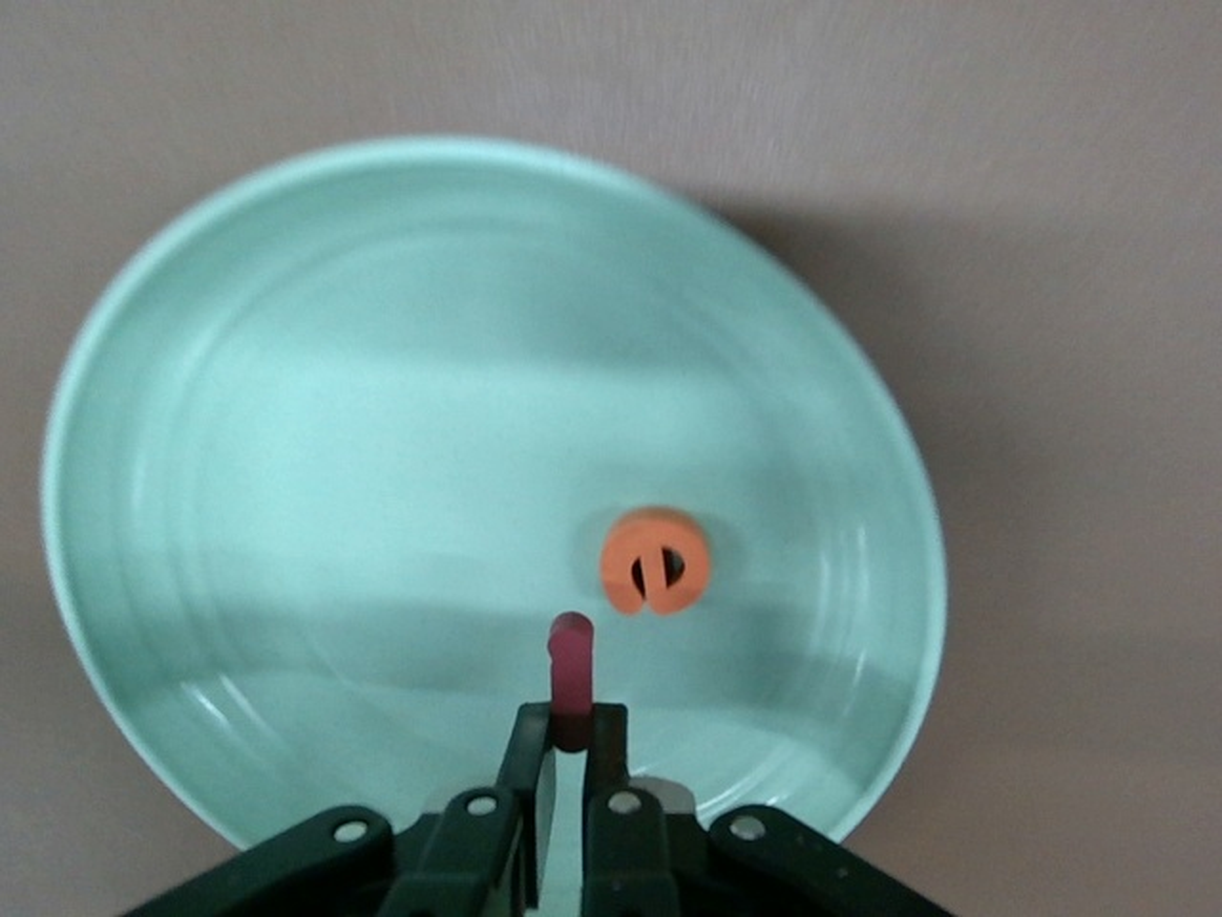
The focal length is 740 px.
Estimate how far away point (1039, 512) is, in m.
0.168
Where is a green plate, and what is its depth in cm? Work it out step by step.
Location: (230, 383)
Edges: (42, 498), (926, 484)
Size in pixels = √((926 - 42)² + (498 - 484)²) = 884 px
True size ≈ 18.4 cm
Depth = focal length × true size / size in pixels = 740 × 18.4 / 884 = 15.4 cm
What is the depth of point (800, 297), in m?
0.130
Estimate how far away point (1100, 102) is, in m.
0.139
